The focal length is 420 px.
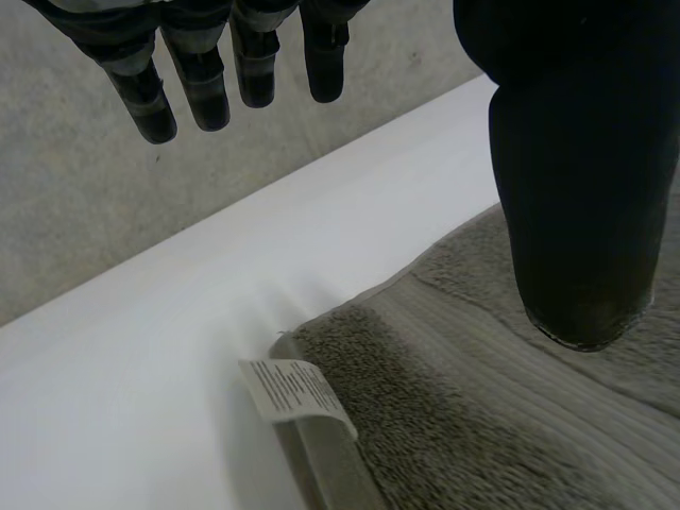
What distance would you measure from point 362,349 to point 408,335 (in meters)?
0.027

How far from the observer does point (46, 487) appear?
241 millimetres

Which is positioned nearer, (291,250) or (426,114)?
(291,250)

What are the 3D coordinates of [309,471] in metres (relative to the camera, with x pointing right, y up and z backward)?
(-0.014, -0.095, -0.186)

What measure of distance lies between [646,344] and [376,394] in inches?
4.80

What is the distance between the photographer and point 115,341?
37.0cm

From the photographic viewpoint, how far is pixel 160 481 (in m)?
0.211

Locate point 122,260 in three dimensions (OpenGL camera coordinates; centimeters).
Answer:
(-29.9, -0.3, -56.9)

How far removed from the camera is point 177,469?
8.40 inches

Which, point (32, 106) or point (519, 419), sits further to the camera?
point (32, 106)

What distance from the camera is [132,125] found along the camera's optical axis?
0.525m

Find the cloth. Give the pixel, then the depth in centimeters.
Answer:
[446, 426], 18.1 centimeters

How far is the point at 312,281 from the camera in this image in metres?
0.327

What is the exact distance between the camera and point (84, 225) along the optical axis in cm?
53.7

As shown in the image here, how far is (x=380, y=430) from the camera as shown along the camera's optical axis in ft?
0.626

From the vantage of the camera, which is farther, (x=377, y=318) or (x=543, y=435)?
(x=377, y=318)

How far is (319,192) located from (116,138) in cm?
26.8

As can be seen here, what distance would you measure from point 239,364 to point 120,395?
0.109 metres

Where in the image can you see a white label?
[293,394]
